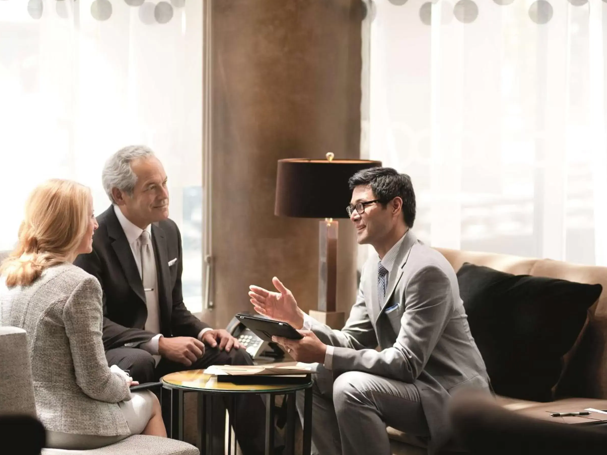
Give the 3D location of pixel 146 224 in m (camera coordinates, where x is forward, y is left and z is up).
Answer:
(7.51, 0.67, 0.01)

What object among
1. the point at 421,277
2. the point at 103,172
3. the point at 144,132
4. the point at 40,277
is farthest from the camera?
the point at 144,132

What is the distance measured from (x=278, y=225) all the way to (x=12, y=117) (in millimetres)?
1944

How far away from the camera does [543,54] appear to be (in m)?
8.55

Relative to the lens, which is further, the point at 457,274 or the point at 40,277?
the point at 457,274

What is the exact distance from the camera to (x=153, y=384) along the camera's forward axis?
20.1 feet

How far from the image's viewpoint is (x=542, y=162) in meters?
8.60

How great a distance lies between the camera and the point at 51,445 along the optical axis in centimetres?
531

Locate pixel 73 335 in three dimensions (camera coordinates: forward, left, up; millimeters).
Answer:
(5153, 674, -316)

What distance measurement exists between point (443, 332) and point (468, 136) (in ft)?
8.54

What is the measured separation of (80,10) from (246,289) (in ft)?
6.22

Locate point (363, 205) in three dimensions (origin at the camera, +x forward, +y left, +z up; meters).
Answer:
(6.81, -0.23, 0.08)

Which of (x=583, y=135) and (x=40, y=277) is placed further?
(x=583, y=135)

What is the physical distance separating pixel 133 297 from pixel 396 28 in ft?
8.74

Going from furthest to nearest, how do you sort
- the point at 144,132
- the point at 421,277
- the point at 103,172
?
the point at 144,132 > the point at 103,172 > the point at 421,277

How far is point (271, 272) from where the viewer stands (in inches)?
374

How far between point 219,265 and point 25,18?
6.87 ft

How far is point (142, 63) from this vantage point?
29.2ft

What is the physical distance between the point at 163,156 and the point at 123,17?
2.59 feet

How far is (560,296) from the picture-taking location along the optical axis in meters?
6.78

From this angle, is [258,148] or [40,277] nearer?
[40,277]

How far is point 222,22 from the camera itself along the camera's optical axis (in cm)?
933

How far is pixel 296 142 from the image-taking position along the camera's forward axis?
9.40 m
